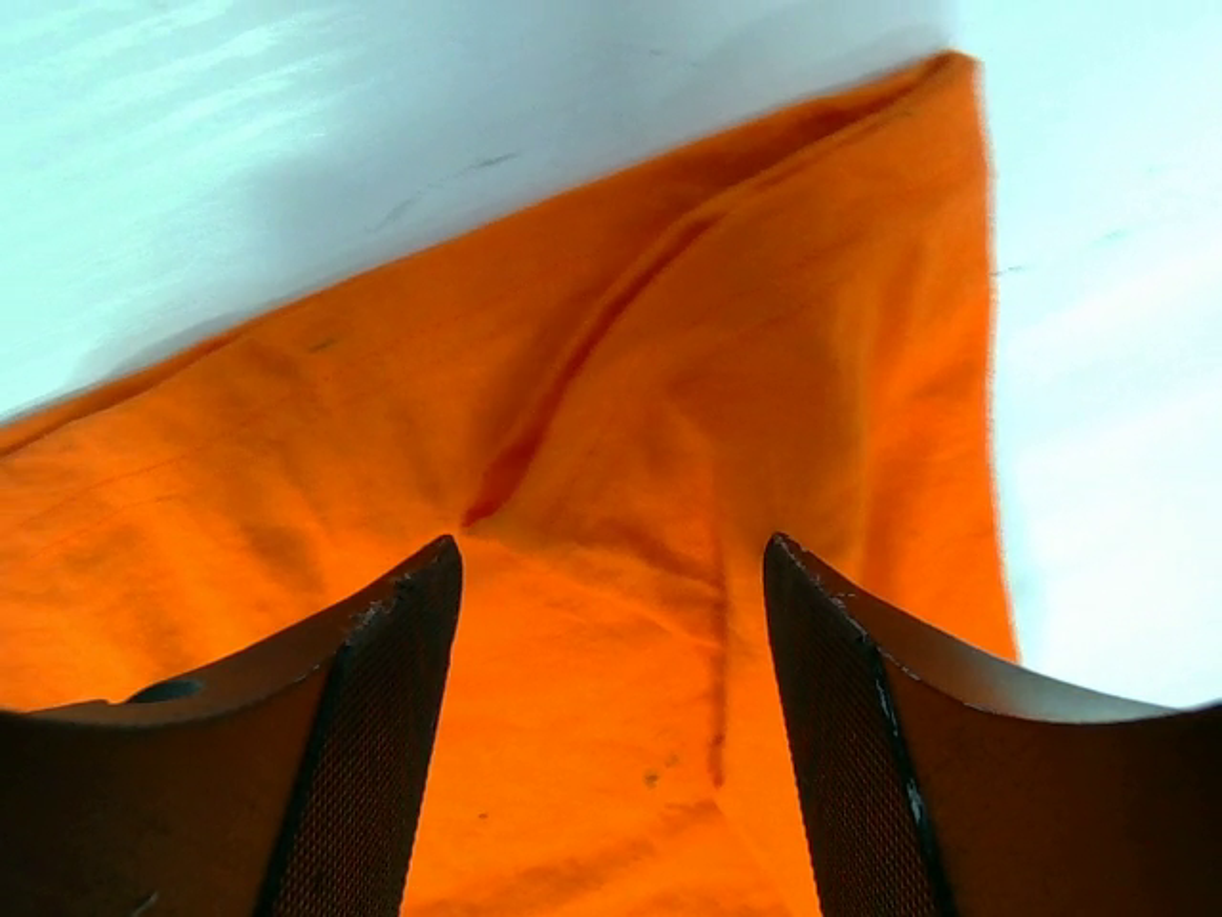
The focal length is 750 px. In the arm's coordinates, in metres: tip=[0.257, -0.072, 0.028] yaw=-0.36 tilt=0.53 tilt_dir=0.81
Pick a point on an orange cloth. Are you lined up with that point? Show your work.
Orange cloth: pixel (715, 348)
Spot straight below the gripper: (593, 518)
Gap right in the image ≈ 0.025 m
Gap up in the image ≈ 0.037 m
Image right, in the arm's axes = (cos(yaw), sin(yaw)) = (cos(-0.36), sin(-0.36)) = (0.936, -0.352)
Image up, in the arm's axes = (-sin(yaw), cos(yaw)) = (0.352, 0.936)
Move = gap right × image right + gap up × image up = 0.025 × (0.936, -0.352) + 0.037 × (0.352, 0.936) = (0.036, 0.026) m
Goal = tip + move = (0.257, -0.072) + (0.036, 0.026) = (0.293, -0.046) m
Length of the move = √(0.036² + 0.026²) = 0.044 m
Lined up (within 0.02 m)? 0.044 ≥ 0.02, so no
